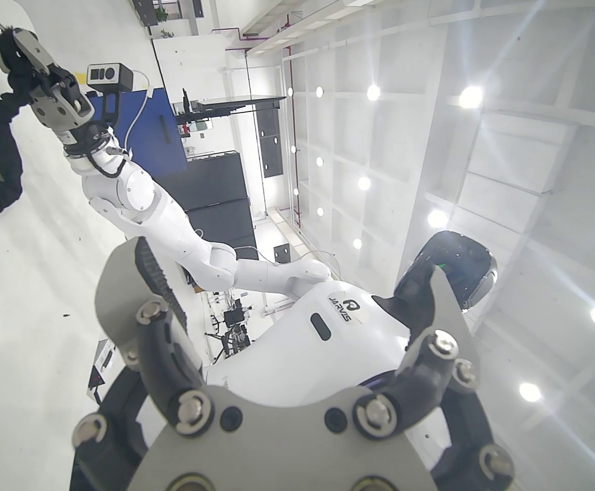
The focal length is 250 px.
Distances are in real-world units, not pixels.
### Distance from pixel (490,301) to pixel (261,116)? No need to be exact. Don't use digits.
Six hundred thirty-four centimetres.

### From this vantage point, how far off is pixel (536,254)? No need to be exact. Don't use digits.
Two hundred ninety-six centimetres.

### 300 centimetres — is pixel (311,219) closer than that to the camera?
No.

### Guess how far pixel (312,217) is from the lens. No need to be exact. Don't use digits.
Seven hundred fifty-two centimetres.

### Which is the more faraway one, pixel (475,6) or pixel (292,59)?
Pixel (292,59).

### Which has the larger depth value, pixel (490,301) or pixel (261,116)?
Pixel (261,116).

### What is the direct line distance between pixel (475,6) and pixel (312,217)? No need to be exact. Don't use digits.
Five hundred forty-nine centimetres.

